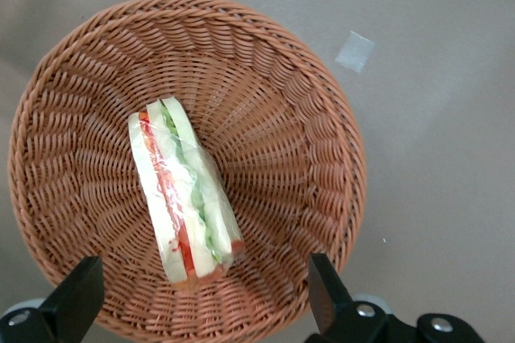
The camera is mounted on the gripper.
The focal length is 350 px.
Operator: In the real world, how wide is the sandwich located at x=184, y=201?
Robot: 5.5 cm wide.
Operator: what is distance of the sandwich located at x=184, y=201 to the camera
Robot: Looks like 24.0 cm.
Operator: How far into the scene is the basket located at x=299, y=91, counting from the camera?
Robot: 28.6 cm, roughly.
